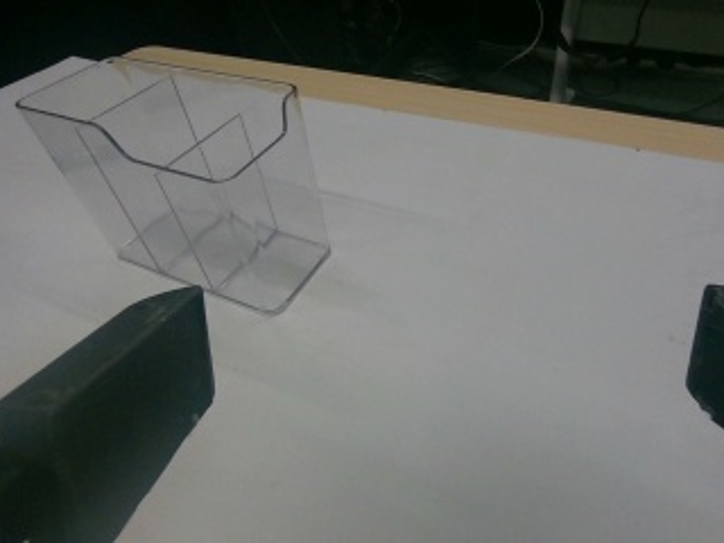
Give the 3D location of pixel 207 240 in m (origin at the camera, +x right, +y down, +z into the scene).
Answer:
(-0.073, -0.015, 0.240)

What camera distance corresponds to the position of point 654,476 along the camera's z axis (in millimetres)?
182

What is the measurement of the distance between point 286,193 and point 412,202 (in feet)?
0.348

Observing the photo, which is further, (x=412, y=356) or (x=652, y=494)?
(x=412, y=356)

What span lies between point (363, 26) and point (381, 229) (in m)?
1.704

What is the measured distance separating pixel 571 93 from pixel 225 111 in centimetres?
165.9

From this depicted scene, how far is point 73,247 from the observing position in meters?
0.329

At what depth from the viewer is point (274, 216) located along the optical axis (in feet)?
0.787

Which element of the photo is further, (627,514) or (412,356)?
(412,356)

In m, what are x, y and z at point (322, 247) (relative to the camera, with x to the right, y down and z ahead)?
(-0.022, -0.014, 0.287)

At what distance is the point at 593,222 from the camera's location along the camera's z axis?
11.26 inches

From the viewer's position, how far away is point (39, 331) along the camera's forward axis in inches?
10.98

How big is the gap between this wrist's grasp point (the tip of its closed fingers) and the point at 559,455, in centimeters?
12.3

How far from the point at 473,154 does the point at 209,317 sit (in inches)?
8.37

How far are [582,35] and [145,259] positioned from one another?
1.514 metres

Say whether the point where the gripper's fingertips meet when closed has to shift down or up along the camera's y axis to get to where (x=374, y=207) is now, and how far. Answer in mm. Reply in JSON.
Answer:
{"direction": "up", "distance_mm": 48}

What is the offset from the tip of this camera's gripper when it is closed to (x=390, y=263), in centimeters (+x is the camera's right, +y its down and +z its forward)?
(-0.1, -1.1, 17.2)

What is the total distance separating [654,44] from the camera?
1.301 m

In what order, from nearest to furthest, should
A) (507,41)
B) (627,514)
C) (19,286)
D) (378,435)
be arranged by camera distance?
(627,514), (378,435), (19,286), (507,41)

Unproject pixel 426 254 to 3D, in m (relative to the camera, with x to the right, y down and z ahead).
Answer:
(0.038, -0.010, 0.285)

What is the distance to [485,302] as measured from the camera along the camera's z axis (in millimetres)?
254

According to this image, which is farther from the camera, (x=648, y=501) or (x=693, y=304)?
(x=693, y=304)

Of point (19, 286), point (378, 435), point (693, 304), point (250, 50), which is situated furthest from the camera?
point (250, 50)

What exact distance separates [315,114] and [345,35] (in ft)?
4.467

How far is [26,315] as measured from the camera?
11.38 inches

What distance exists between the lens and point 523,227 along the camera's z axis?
29.1cm

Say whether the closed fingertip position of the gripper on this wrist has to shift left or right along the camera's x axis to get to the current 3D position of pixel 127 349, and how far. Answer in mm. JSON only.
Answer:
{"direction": "left", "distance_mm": 49}
